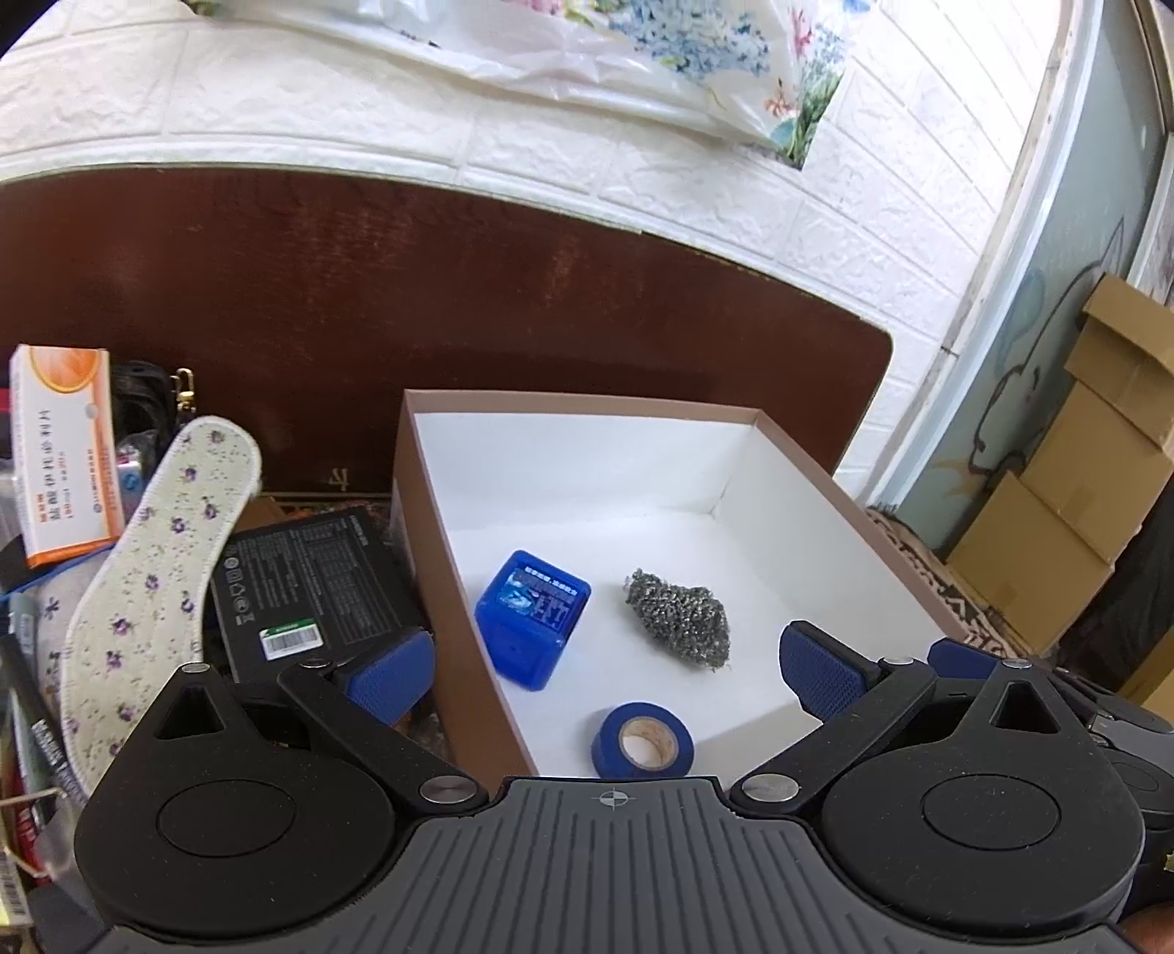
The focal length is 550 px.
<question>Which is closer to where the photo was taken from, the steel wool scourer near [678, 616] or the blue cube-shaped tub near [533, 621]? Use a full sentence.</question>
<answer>Between the steel wool scourer near [678, 616] and the blue cube-shaped tub near [533, 621], the one closer to the camera is the blue cube-shaped tub.</answer>
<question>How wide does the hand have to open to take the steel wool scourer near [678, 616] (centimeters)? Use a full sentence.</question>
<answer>To grasp the steel wool scourer near [678, 616], the gripper must open about 4.8cm.</answer>
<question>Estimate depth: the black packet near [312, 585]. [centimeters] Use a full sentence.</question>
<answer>From the lens, the black packet near [312, 585] is about 24.6cm away.</answer>
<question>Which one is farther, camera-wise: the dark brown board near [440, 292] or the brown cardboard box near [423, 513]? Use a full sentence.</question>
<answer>Given the dark brown board near [440, 292] and the brown cardboard box near [423, 513], the farther one from the lens is the dark brown board.</answer>
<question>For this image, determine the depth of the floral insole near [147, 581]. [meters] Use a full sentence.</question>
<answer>The z-distance from the camera to the floral insole near [147, 581] is 0.195m.</answer>
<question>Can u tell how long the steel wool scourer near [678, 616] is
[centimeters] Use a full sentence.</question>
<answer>The longest visible dimension of the steel wool scourer near [678, 616] is 7.3cm.</answer>
